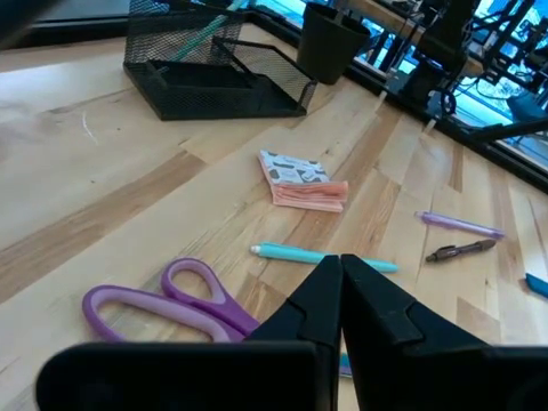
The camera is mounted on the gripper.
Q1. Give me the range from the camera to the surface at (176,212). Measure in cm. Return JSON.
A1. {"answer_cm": 29.4}

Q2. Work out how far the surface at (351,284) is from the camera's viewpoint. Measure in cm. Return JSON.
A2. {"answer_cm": 8.5}

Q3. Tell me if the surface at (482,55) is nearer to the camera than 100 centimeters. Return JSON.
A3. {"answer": false}

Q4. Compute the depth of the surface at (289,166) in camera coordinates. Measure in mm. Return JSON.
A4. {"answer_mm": 387}

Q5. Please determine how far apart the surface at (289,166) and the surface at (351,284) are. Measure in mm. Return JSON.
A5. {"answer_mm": 308}

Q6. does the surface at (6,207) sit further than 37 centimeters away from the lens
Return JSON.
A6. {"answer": false}

